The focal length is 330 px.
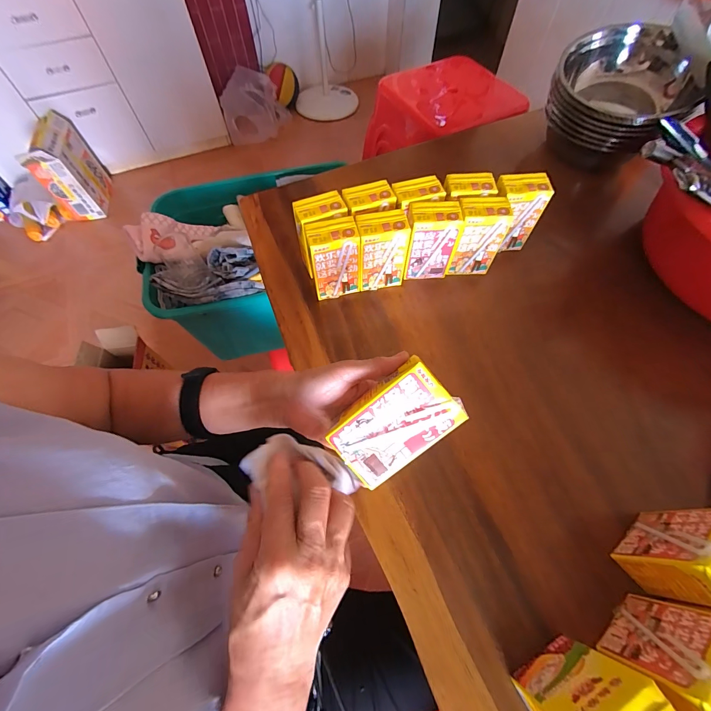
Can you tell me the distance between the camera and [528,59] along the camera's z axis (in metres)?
1.34

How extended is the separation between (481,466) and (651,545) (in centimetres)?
15.6

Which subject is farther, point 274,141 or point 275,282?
point 274,141

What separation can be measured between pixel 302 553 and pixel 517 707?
254 mm

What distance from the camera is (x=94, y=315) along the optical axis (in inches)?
54.22

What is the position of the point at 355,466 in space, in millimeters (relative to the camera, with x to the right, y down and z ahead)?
(0, 97, 288)

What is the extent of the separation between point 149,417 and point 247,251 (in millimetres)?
475

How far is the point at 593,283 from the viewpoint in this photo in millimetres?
523

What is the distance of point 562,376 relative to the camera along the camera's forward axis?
43.8 centimetres

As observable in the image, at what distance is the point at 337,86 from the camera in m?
2.12

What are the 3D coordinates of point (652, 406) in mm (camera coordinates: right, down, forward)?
(379, 65, 424)

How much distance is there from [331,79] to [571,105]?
201.9cm

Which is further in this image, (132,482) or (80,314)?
(80,314)

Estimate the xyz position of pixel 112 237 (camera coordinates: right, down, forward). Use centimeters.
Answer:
(-119.8, -58.4, 163.6)

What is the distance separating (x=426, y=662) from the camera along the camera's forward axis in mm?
301

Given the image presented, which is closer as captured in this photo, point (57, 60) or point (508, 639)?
point (508, 639)

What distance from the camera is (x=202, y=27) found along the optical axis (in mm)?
1789

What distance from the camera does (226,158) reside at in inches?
76.53

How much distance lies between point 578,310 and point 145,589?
1.927 feet

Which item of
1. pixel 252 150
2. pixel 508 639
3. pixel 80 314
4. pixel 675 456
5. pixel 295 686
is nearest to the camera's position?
pixel 295 686

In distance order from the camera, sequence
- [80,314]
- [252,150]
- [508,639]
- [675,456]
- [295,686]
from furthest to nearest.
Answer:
[252,150], [80,314], [675,456], [508,639], [295,686]

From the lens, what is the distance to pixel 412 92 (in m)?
0.82

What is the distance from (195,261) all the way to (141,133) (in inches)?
61.82
